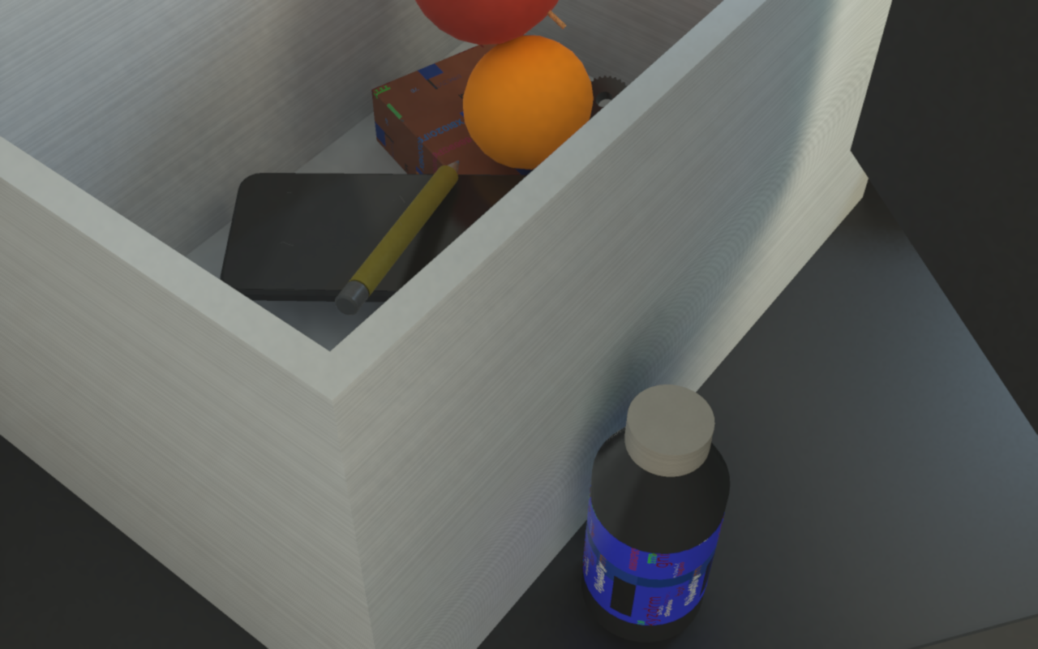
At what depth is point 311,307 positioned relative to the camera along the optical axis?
61.8cm

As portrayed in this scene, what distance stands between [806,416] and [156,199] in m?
0.322

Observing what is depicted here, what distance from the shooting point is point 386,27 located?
2.242 feet

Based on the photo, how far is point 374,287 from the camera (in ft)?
1.772

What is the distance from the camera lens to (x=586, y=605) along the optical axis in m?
0.518

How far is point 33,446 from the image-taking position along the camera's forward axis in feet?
1.788

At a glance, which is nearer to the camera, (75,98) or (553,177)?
(553,177)

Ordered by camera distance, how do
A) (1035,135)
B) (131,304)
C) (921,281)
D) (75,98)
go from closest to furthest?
(131,304), (1035,135), (75,98), (921,281)

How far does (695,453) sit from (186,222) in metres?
0.315

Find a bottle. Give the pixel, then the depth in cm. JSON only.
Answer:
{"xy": [654, 517], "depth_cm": 44.3}

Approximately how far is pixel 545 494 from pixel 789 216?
0.185 metres

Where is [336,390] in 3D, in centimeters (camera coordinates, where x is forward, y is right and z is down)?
(31.4, -4.5, 1.6)

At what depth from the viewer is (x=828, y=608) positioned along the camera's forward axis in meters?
0.519

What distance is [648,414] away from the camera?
0.436 metres

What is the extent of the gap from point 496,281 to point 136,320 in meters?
0.105

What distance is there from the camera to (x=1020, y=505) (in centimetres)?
55.2

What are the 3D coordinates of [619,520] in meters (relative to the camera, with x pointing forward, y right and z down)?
(0.450, 0.036, 0.070)

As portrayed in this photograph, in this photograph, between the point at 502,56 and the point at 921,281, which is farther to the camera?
the point at 921,281
